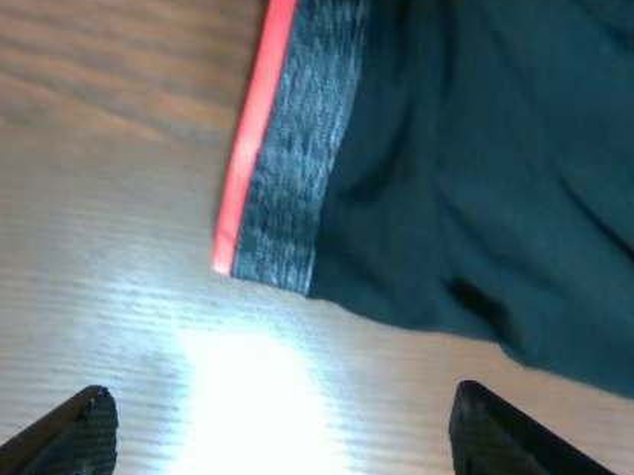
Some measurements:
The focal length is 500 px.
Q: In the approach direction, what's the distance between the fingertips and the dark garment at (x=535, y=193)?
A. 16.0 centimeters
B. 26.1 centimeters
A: A.
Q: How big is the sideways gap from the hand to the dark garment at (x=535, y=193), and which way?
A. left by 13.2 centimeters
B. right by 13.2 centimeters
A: B.
